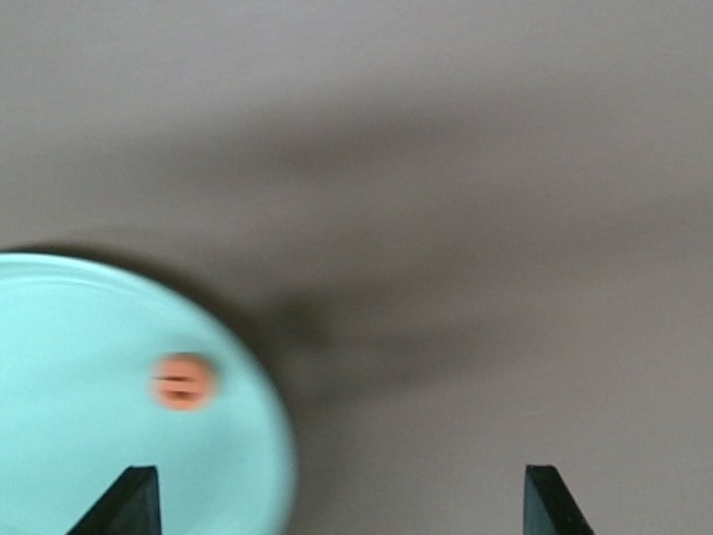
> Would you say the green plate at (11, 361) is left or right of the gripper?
Left.
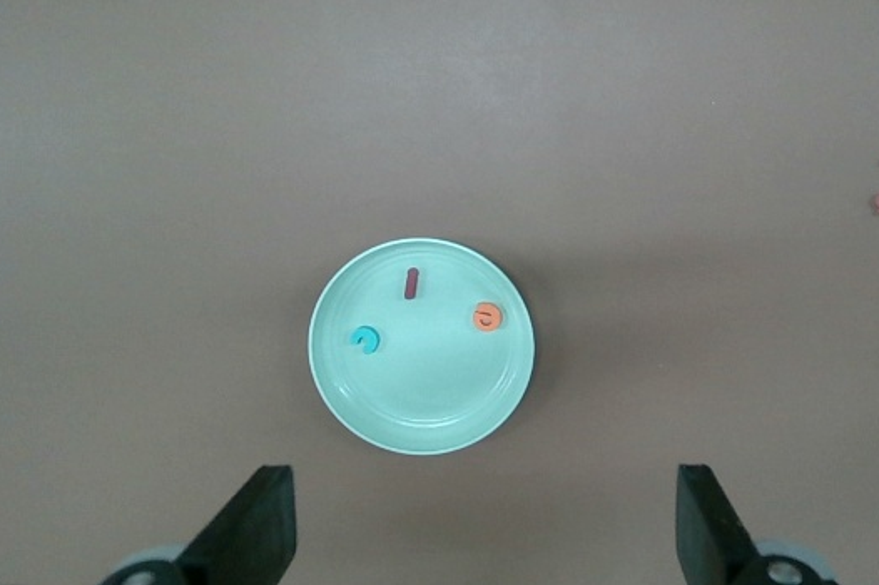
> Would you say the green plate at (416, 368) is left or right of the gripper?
Left.
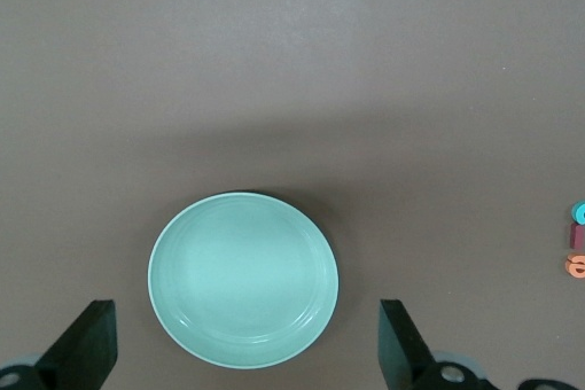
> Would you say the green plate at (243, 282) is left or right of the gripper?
Left.
